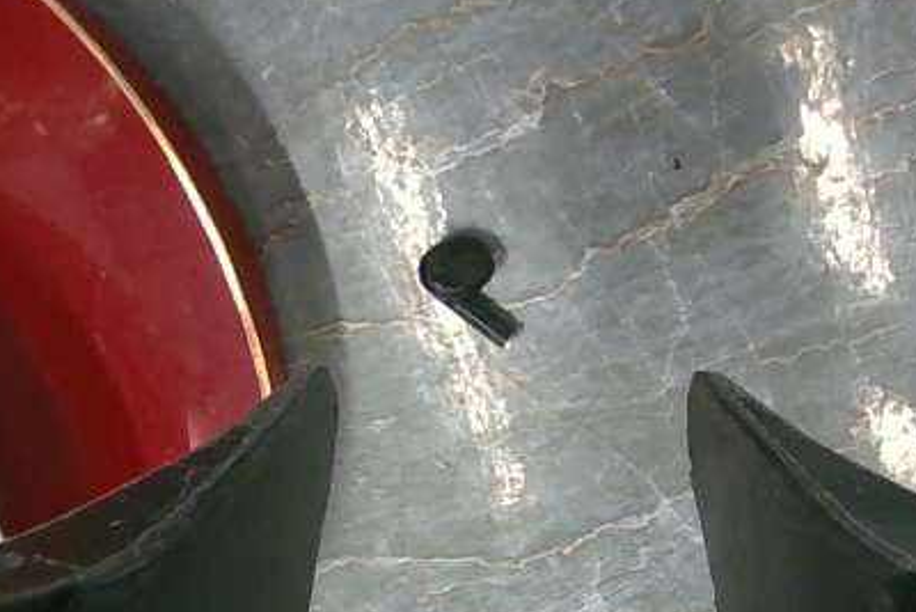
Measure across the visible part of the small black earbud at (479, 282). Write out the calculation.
True span: about 2.0 cm
Opposite edges: (455, 313), (505, 251)
Span in pixels = sqrt((505 - 455)^2 + (313 - 251)^2) = 80 px
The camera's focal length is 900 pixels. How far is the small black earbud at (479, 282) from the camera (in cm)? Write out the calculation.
Distance from the camera = focal length * true span / span in pixels = 900 * 2.0 / 80 = 22.5 cm
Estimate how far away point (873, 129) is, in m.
0.20
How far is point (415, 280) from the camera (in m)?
0.23
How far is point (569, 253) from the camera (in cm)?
22.2
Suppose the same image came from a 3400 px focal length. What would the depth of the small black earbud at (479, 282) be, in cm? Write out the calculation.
Distance from the camera = focal length * true span / span in pixels = 3400 * 2.0 / 80 = 85.0 cm
